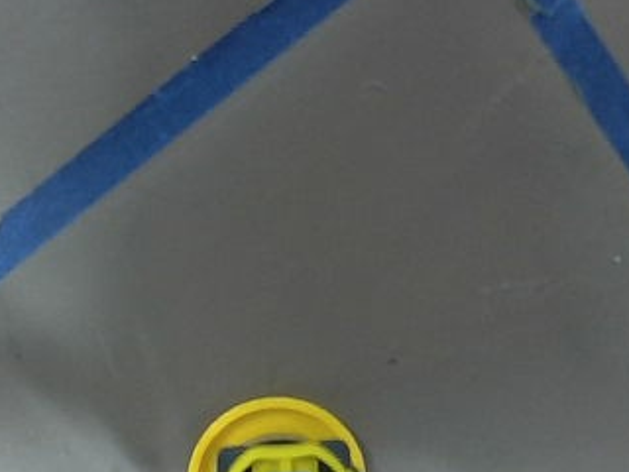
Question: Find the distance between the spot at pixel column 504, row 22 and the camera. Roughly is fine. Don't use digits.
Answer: nineteen centimetres

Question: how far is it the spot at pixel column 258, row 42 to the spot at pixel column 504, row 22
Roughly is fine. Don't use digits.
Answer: five centimetres

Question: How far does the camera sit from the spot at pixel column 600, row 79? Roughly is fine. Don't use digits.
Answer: nineteen centimetres

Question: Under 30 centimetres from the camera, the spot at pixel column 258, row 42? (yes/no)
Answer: yes

